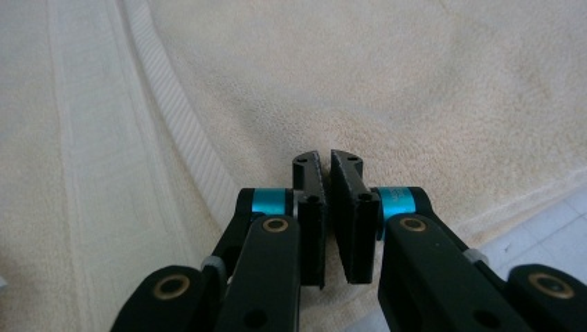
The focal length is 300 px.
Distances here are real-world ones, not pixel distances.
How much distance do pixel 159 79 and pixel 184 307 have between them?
0.148 meters

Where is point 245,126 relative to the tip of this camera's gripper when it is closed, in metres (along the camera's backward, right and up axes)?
(-0.037, -0.032, 0.026)

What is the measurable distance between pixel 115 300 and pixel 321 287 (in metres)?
0.080

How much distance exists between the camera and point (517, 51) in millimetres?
171

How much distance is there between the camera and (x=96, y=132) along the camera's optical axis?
0.150 metres

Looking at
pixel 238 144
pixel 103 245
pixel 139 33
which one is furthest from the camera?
pixel 139 33

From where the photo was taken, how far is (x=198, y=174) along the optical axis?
0.136 m

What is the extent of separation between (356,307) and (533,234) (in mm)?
85

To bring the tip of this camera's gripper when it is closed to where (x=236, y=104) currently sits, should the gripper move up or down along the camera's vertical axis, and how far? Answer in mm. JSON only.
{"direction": "up", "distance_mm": 38}

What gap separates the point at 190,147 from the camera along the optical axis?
0.143 m

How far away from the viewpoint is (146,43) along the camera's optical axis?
0.600ft

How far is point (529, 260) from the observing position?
115 mm

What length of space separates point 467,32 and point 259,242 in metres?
0.189

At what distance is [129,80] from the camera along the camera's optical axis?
16.7cm

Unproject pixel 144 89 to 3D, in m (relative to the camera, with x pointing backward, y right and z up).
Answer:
(-0.163, -0.081, 0.042)

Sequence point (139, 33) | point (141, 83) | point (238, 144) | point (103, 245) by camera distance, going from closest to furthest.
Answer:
point (103, 245) < point (238, 144) < point (141, 83) < point (139, 33)

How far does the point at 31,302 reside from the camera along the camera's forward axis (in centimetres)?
11.0

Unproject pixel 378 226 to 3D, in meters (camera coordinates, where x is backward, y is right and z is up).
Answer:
(-0.082, 0.023, -0.016)

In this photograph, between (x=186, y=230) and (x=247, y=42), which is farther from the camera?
(x=247, y=42)

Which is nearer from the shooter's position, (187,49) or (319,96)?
(319,96)

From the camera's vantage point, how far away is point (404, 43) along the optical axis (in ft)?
0.579

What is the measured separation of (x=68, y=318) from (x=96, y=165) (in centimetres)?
6.5

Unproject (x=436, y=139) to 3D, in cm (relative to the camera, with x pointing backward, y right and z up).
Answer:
(-14.4, 6.9, 1.3)

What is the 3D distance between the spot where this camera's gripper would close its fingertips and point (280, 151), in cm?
3.6

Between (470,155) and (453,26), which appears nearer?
(470,155)

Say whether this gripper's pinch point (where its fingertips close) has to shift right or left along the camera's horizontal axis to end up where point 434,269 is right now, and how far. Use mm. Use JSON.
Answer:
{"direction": "right", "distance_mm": 18}

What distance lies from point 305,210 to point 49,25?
0.225 m
